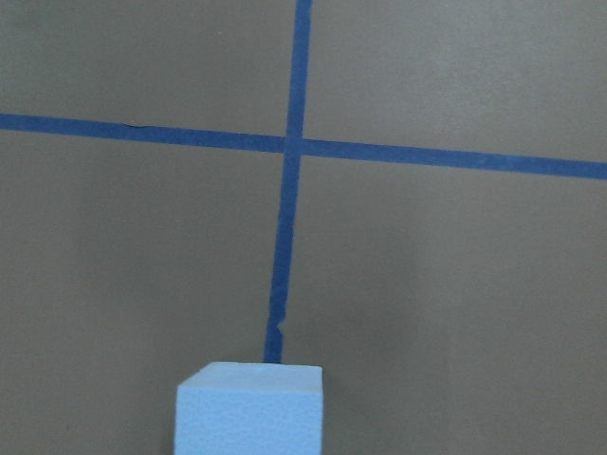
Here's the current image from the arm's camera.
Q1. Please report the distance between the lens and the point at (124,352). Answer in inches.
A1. 9.4 in

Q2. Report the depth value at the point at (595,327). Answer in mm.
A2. 234 mm

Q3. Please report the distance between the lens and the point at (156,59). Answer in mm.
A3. 264 mm

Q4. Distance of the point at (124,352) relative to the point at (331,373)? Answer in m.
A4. 0.113 m

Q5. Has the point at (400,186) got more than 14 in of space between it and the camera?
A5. no

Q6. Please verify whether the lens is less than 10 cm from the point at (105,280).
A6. no

